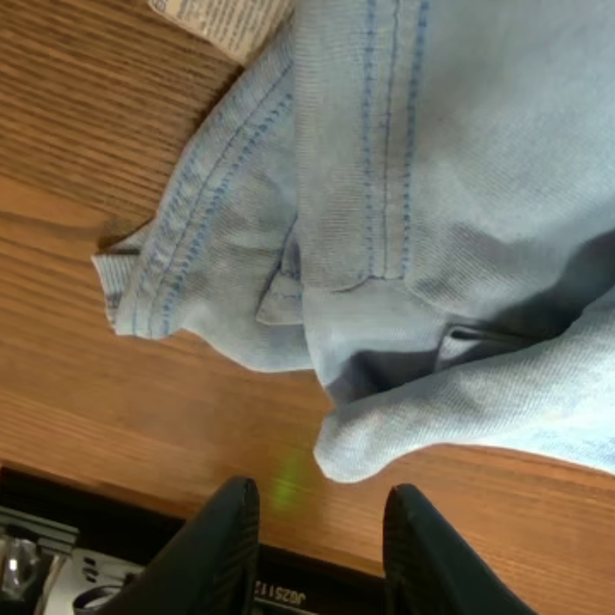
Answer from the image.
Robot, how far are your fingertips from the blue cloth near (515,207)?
My estimate: 7.6 centimetres.
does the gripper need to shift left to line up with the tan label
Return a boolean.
true
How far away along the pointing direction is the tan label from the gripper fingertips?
5.3 centimetres in the pointing direction.
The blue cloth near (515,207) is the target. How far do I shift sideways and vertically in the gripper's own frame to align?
Go 4.3 centimetres right and 3.9 centimetres up.
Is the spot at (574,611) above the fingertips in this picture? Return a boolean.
False.
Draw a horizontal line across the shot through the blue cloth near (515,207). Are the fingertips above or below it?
In the shot, the fingertips are below the blue cloth near (515,207).
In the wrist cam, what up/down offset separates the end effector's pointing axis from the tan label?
Around 7.5 centimetres up, I think.
